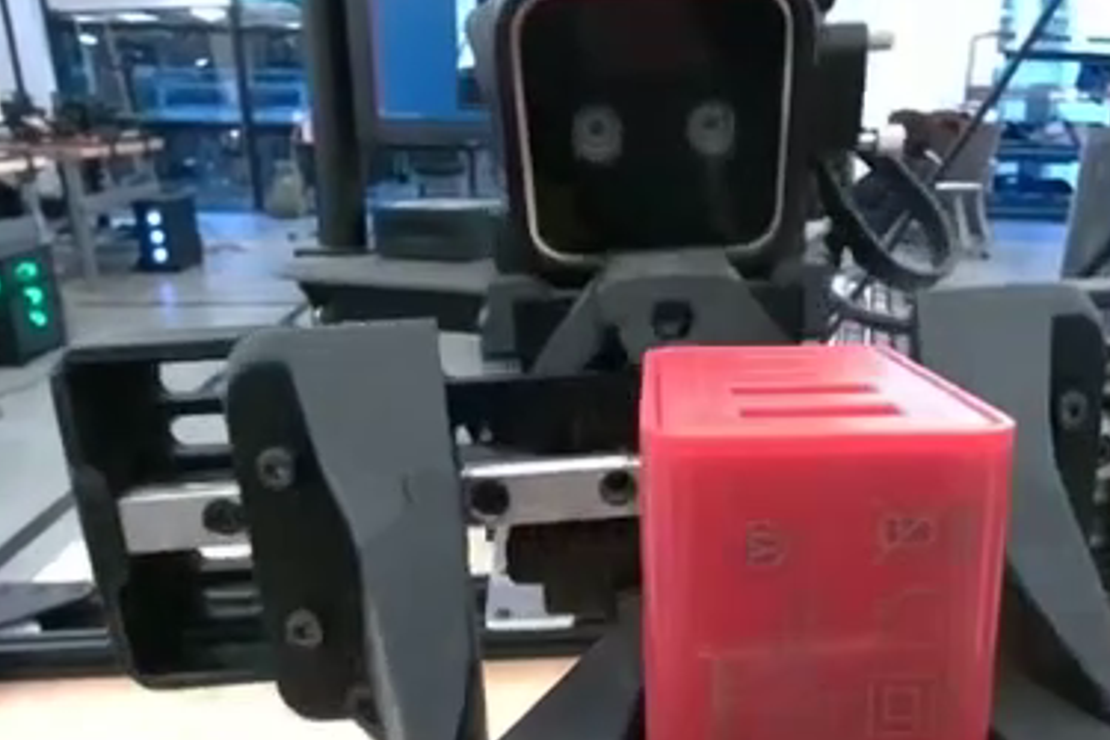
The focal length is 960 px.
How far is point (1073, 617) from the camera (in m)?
0.092
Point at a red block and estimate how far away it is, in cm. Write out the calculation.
Position in the image: (824, 688)
Endpoints: (643, 680), (993, 680)
Apparent size = 993 − 643 = 350 px
Actual size ≈ 2.6 cm
Depth = focal length × actual size ÷ apparent size = 960 × 2.6 ÷ 350 = 7.1 cm
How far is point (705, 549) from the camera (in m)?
0.066
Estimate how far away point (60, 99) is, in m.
4.528
